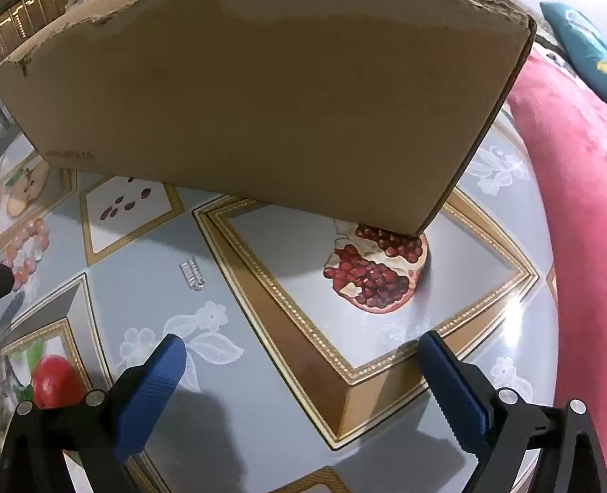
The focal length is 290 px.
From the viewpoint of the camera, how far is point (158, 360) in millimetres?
80

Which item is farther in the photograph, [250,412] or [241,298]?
[241,298]

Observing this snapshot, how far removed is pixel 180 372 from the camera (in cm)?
9.5

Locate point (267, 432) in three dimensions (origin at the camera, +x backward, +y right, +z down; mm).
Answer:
(-91, -13, 69)

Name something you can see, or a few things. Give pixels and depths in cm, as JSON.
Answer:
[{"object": "small silver clip", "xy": [192, 273], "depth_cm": 12.2}]

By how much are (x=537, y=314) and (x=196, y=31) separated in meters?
0.18

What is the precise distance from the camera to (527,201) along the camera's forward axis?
135 mm

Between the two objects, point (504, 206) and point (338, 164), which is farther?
point (504, 206)

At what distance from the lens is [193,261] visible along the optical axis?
0.12 meters

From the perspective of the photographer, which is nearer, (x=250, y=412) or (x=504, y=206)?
(x=250, y=412)

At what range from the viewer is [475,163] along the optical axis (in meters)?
0.15

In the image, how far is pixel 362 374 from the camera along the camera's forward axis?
102 millimetres

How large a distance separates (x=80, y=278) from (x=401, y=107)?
164 mm

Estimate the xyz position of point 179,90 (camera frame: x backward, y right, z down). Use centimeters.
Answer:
(-8.5, -4.4, -5.6)

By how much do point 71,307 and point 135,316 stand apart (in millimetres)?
45

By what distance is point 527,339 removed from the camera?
99mm

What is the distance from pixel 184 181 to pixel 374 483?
0.17 metres

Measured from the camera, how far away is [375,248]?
5.04 inches
